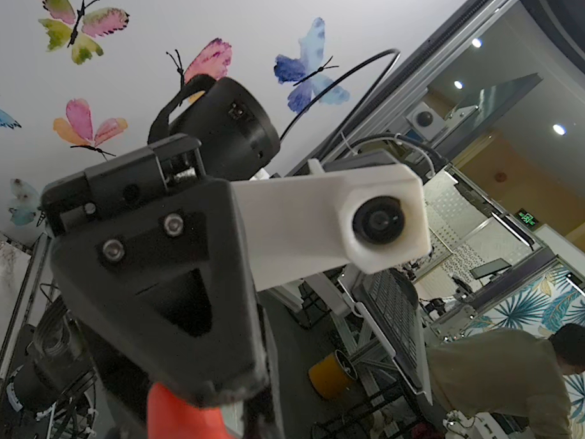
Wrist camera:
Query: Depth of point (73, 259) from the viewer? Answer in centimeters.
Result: 12.4 cm.
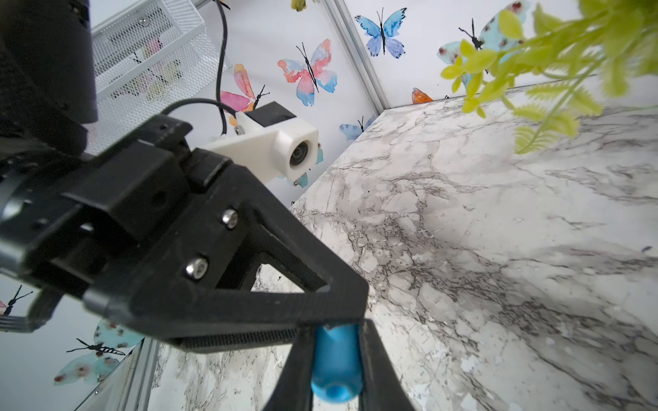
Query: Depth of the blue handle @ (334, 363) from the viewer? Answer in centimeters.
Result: 7.3 cm.
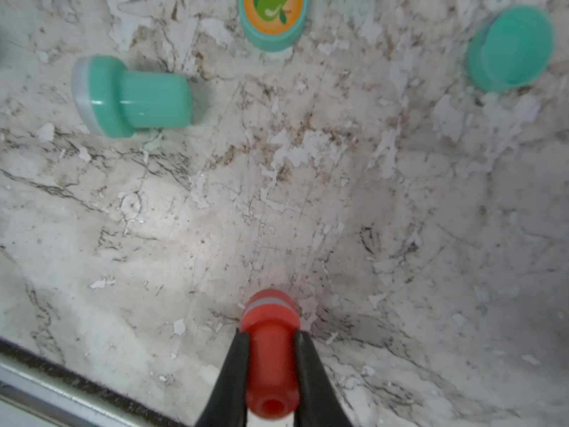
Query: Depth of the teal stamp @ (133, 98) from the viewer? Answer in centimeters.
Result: 7.9 cm.
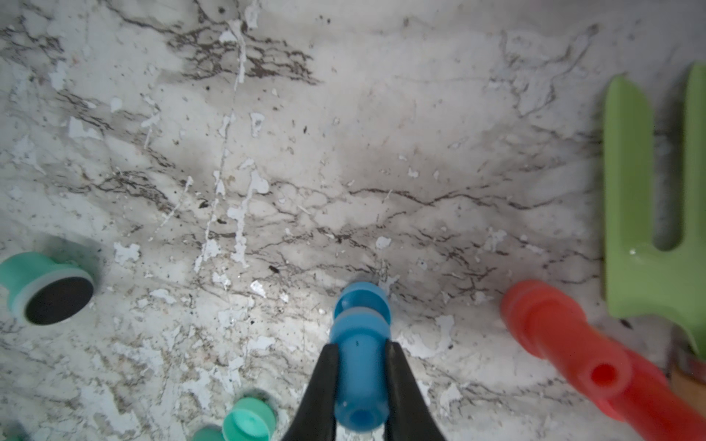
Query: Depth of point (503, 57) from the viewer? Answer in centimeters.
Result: 9.7 cm.
